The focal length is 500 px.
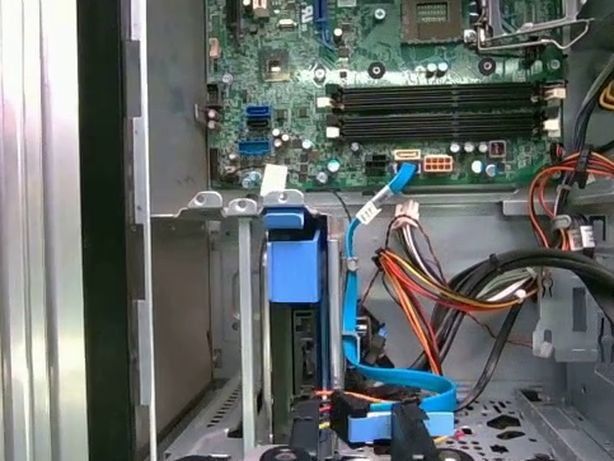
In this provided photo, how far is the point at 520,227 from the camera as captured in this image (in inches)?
13.71

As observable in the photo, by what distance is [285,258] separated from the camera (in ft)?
0.71

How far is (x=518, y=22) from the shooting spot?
1.099 feet

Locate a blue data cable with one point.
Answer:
(437, 393)

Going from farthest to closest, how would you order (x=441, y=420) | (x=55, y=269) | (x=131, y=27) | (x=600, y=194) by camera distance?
(x=55, y=269)
(x=600, y=194)
(x=131, y=27)
(x=441, y=420)

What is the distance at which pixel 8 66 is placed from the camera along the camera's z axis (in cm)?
39.8

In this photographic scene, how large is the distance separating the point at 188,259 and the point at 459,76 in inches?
8.68

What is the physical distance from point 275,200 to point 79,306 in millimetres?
257

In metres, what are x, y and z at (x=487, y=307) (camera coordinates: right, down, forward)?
(0.104, 0.045, 0.286)

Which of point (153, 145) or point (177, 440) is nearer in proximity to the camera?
point (177, 440)

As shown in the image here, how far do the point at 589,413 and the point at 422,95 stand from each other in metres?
0.23

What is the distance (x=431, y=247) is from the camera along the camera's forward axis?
13.94 inches

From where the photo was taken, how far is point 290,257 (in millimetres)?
215

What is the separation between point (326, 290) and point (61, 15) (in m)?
0.32

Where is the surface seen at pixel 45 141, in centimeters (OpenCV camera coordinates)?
(-20.5, -7.0, 39.7)

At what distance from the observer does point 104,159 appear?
20.7 cm

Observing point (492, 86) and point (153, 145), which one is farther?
point (492, 86)

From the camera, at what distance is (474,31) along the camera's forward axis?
33.8cm
